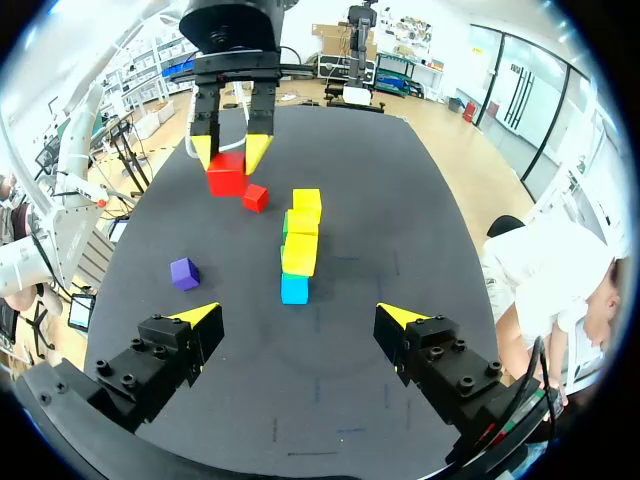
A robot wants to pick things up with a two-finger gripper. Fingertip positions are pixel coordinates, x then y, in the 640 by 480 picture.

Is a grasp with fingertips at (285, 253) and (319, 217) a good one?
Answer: No

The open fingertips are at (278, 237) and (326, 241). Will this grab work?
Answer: Yes

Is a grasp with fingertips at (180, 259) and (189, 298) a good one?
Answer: Yes

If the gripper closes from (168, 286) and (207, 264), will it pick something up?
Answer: Yes

